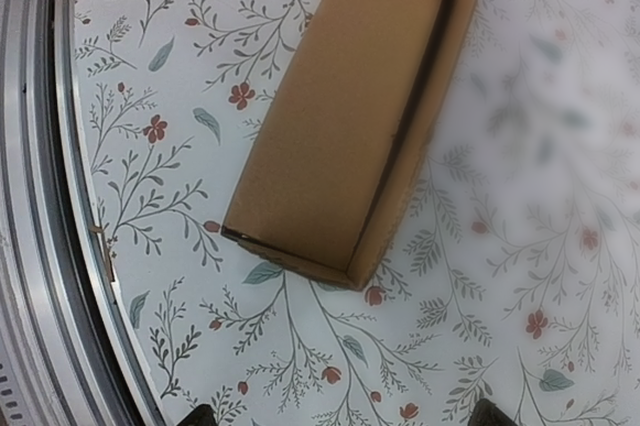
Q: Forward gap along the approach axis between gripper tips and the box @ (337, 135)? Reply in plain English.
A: Estimated 7.3 centimetres.
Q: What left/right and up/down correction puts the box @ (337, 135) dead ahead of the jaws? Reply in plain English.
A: The offset is 0.1 centimetres left and 6.2 centimetres up.
